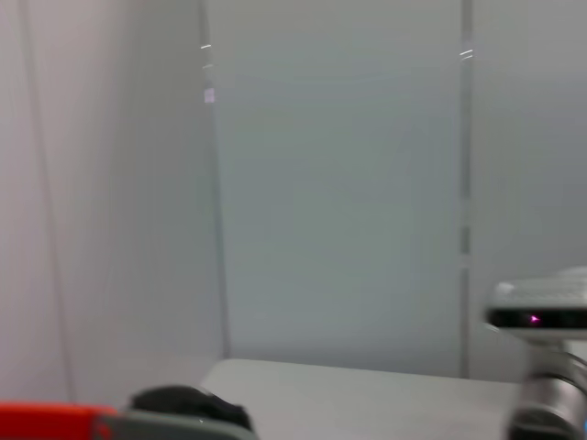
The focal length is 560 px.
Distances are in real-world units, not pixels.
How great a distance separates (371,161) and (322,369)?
0.333m

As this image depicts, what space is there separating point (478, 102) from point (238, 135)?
358 millimetres

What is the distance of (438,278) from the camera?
0.863 m

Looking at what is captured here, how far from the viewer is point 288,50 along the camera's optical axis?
2.740ft

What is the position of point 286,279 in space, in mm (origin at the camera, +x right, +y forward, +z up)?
(-2, 910, -90)

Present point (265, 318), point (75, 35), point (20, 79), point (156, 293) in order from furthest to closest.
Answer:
point (265, 318) > point (156, 293) > point (75, 35) > point (20, 79)

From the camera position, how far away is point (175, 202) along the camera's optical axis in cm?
75.4

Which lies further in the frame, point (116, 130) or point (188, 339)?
point (188, 339)

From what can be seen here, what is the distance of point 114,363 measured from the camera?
619 millimetres

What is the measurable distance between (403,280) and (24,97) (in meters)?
0.597

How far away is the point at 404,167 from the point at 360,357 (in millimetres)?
318

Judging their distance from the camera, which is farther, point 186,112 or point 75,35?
point 186,112

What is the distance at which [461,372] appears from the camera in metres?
0.884

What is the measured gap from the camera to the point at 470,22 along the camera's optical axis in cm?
78.2

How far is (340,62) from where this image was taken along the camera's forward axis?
0.826 meters

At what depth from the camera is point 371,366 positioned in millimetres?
912

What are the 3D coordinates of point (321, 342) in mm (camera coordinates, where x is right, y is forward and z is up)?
(56, 921, -195)

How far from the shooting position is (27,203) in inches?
19.32

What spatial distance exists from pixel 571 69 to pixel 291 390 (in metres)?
0.595

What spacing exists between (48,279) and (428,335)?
0.588 metres

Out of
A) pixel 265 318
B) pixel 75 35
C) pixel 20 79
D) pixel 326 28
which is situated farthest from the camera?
pixel 265 318

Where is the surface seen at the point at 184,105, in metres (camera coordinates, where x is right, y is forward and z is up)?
(-0.142, 0.776, 0.164)

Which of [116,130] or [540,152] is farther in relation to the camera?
[540,152]
